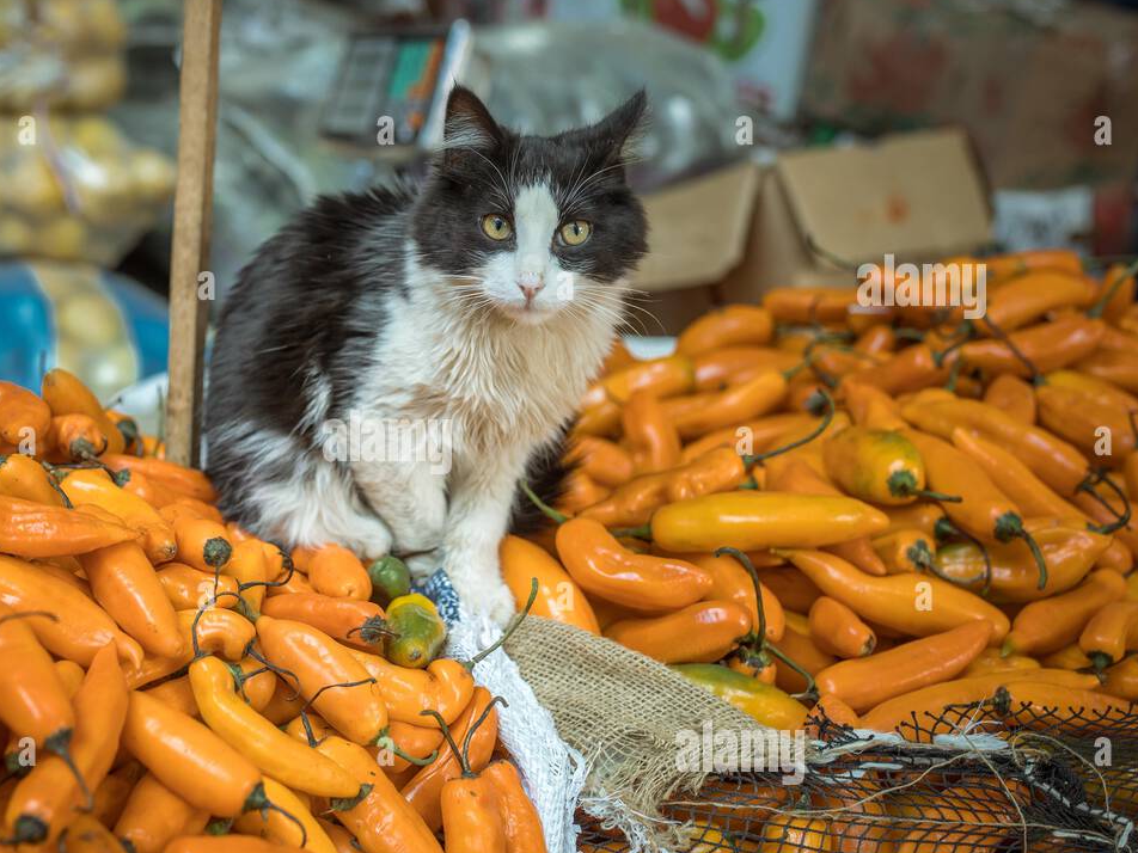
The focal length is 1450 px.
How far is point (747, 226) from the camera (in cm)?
129.8
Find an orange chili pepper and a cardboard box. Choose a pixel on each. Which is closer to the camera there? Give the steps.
Orange chili pepper: at (984, 701), depth ~ 73.3 cm
Cardboard box: at (808, 222), depth ~ 123.0 cm
Compare the depths: 73.3 < 123.0
Closer to the camera: orange chili pepper
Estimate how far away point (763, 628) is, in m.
0.776
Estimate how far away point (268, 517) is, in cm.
81.4
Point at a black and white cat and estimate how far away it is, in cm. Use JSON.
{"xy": [423, 349], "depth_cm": 77.5}
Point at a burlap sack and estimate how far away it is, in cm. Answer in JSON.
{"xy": [585, 736], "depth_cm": 72.2}
